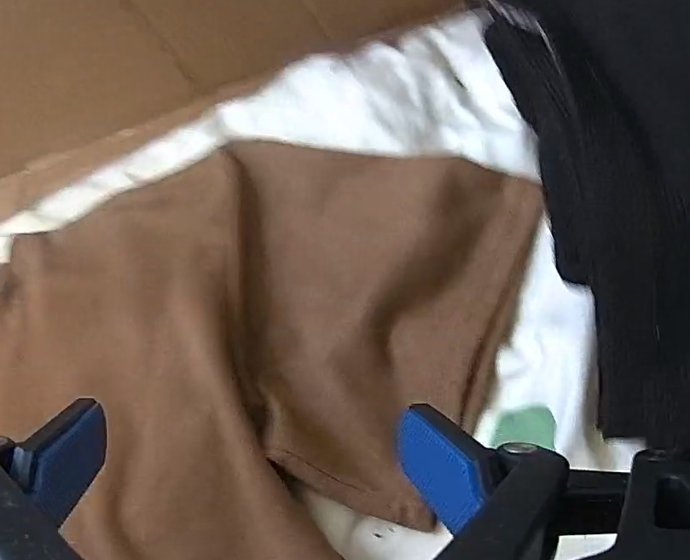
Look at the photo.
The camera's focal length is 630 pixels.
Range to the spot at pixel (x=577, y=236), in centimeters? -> 22.5 centimeters
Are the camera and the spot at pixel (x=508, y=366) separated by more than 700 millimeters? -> No
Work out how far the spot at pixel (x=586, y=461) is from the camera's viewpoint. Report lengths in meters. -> 0.245 meters
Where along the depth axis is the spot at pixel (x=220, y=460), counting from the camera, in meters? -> 0.313 meters
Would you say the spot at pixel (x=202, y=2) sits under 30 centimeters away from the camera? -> No
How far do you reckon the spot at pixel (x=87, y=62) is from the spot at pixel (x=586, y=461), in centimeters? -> 45.5 centimeters
